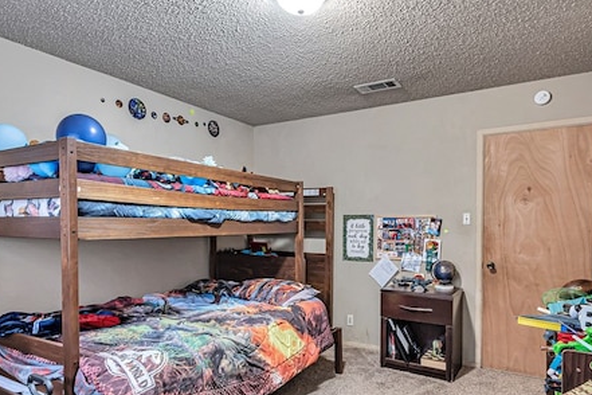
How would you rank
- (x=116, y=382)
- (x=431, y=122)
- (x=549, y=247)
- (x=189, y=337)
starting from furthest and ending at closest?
(x=431, y=122), (x=549, y=247), (x=189, y=337), (x=116, y=382)

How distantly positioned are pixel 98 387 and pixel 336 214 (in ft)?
9.55

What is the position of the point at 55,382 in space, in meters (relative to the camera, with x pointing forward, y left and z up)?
(1.74, 1.12, -0.86)

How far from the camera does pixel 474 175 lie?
3443 millimetres

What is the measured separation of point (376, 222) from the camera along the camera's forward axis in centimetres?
389

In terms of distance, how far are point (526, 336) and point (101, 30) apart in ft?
12.8

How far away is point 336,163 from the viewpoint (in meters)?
4.18

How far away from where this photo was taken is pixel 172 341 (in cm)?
207

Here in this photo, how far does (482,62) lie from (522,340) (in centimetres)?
229

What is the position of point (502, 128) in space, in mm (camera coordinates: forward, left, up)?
(3352, -1788, 584)

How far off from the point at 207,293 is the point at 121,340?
1235mm

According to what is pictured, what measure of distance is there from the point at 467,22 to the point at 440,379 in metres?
2.64

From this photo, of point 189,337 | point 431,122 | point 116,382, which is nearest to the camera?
point 116,382

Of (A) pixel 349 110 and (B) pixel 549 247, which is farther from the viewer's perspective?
(A) pixel 349 110

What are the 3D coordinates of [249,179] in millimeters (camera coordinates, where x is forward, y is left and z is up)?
(2979, 356, 127)

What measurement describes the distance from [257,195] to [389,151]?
1.54 m

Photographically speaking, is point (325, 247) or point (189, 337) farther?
point (325, 247)

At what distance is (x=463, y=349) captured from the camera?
11.1 feet

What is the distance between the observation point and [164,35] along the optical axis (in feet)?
8.30

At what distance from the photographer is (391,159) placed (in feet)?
12.7

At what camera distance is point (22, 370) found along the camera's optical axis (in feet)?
6.22

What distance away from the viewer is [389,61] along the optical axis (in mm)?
2874
